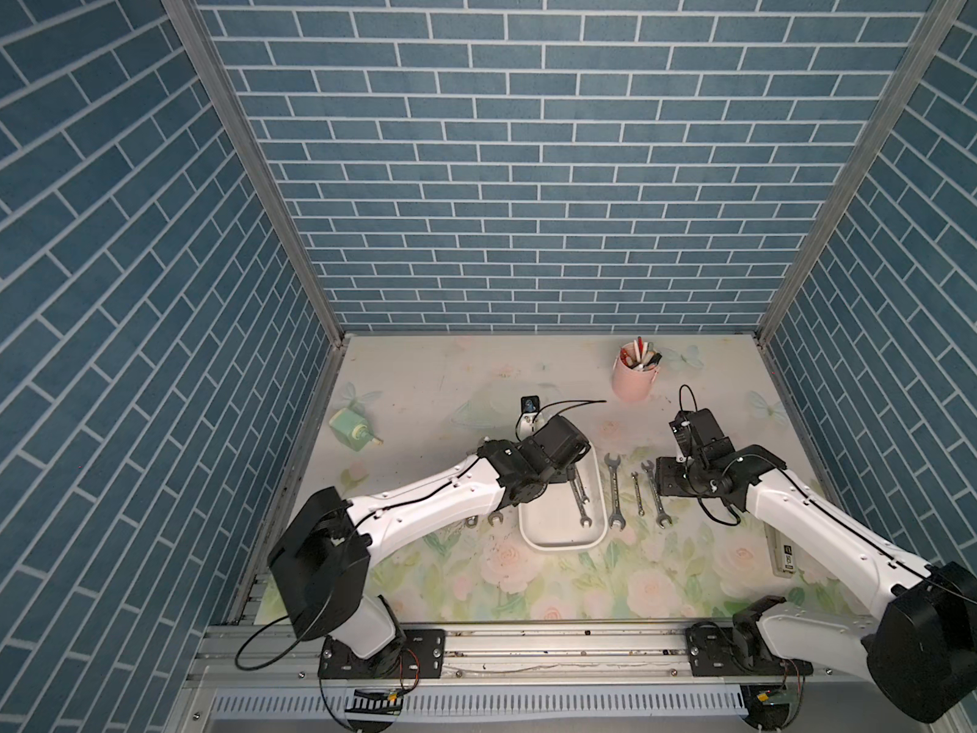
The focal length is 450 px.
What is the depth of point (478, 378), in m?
1.14
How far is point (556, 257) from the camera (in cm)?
107.9
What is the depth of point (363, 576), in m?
0.43
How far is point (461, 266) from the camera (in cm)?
110.3
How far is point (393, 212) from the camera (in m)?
0.99
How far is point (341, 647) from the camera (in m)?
0.75
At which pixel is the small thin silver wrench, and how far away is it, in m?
(642, 512), 0.912 m
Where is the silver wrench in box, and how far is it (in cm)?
(663, 518), 90.6 cm
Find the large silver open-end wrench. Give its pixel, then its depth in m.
(618, 515), 0.909 m
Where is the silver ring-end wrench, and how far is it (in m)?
(585, 521), 0.896 m
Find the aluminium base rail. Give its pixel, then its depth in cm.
(283, 655), 36.0 cm
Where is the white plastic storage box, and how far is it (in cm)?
(550, 521), 89.6 cm
